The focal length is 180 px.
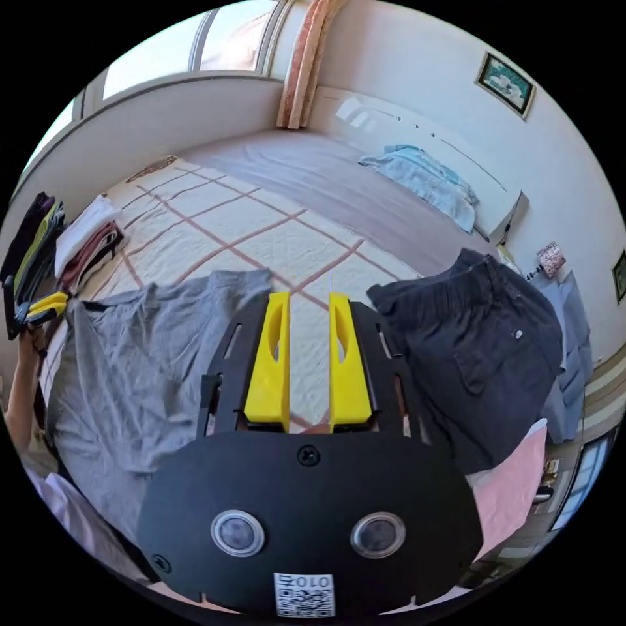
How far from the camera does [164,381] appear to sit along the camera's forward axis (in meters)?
0.179

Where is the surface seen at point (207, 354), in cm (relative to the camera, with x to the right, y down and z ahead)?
(-13.4, 4.2, 20.7)

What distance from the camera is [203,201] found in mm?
388

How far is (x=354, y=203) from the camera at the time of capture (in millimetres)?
515

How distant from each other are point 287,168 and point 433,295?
712 mm

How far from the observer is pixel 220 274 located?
0.276 meters

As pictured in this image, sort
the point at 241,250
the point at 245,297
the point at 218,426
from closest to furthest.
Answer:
1. the point at 218,426
2. the point at 245,297
3. the point at 241,250

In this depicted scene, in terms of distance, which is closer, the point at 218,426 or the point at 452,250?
the point at 218,426

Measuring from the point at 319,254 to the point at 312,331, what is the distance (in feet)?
0.579

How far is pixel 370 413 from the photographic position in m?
0.061

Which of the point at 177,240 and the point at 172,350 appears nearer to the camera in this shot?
the point at 172,350

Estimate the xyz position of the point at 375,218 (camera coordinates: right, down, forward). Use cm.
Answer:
(19.6, -32.1, 50.0)

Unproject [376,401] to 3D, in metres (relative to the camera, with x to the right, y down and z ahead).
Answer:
(0.024, 0.031, 0.064)

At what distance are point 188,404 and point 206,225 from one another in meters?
0.378

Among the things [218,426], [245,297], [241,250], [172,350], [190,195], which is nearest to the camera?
[218,426]

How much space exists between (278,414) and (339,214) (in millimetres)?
528

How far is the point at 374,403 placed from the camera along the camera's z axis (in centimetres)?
6.3

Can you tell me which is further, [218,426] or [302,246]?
[302,246]

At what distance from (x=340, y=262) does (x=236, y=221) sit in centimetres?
26.3

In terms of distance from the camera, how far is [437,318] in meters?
0.204

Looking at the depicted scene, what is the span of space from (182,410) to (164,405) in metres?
0.024

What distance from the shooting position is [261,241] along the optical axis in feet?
1.142

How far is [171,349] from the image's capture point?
206 millimetres
